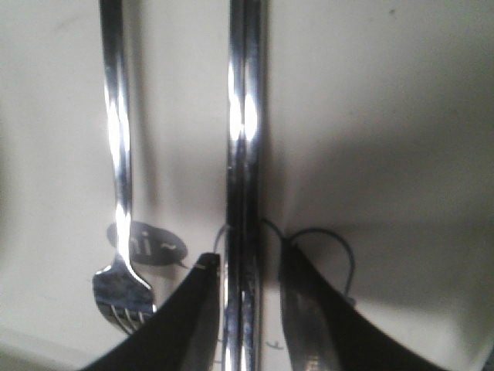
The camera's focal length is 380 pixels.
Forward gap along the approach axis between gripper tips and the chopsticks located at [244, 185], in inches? 0.5 in
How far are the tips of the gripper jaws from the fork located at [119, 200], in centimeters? 5.3 cm
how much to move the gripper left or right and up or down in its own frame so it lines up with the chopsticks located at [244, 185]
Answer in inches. 0.1 in to the left, then 1.0 in up
